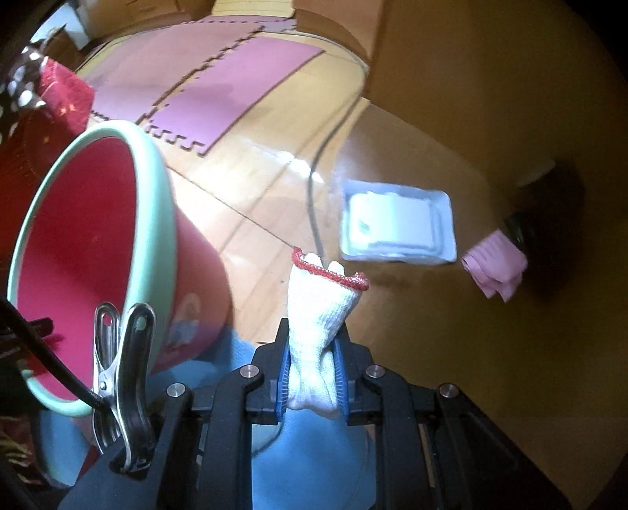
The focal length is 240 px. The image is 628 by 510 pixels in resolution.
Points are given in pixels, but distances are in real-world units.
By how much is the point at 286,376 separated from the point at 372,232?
164mm

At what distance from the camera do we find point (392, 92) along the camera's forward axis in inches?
9.73

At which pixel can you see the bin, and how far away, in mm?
[157,204], 115 mm

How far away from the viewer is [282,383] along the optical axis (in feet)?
0.251

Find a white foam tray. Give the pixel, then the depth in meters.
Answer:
(396, 223), 0.218 meters

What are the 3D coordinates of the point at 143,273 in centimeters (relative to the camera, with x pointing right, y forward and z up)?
(-9.1, 10.5, -0.6)

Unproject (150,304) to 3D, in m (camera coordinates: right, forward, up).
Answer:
(-0.089, 0.108, -0.023)

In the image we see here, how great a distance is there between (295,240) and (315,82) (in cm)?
38.8

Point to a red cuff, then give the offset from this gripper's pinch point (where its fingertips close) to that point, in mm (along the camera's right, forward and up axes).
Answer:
[327, 273], offset (5, -27, 32)

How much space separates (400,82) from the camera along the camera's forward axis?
0.738ft

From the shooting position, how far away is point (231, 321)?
34.7 centimetres

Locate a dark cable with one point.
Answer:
(310, 197)

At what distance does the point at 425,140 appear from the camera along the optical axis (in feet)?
0.897

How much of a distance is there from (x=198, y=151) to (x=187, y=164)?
0.106ft

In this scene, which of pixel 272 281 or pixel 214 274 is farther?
pixel 272 281

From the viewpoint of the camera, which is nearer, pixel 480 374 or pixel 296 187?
pixel 480 374

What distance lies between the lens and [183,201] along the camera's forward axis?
0.386 m

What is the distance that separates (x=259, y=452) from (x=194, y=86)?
0.808 m

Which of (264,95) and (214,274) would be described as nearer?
(214,274)

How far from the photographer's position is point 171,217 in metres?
0.128

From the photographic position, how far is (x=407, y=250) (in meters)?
0.220

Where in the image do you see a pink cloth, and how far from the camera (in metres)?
(494, 270), 0.216 metres
